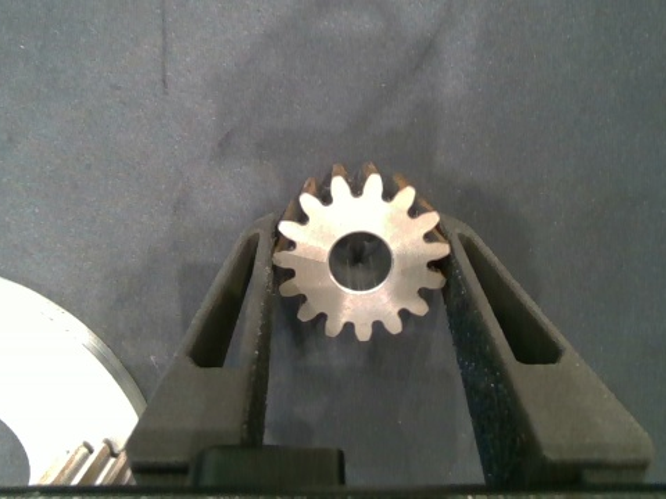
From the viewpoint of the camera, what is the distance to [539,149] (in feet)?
0.40

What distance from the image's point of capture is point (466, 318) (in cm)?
9.5

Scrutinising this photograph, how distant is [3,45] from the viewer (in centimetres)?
11.7

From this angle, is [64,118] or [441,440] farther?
[441,440]

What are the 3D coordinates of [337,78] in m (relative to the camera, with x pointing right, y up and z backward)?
(0.001, 0.045, -0.119)

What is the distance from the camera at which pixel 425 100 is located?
12.0 centimetres

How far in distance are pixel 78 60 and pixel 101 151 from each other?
0.080 feet

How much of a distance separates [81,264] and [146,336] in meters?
0.03

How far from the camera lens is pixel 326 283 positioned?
0.367 feet

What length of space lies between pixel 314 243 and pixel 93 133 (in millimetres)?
71

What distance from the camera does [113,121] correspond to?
4.81 inches

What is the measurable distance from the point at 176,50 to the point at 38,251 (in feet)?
0.24

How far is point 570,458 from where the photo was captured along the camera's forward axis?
0.06 m

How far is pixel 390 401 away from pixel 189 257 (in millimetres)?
79

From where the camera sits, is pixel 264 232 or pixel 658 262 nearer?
pixel 264 232

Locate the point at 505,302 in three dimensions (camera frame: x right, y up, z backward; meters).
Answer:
(0.035, -0.011, -0.093)

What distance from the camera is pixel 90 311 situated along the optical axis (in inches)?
5.46

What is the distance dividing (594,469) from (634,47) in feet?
0.34

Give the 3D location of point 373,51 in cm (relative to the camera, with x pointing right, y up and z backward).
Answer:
(1.0, 5.1, -11.7)

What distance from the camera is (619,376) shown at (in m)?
0.14

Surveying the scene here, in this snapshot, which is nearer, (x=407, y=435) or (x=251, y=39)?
(x=251, y=39)
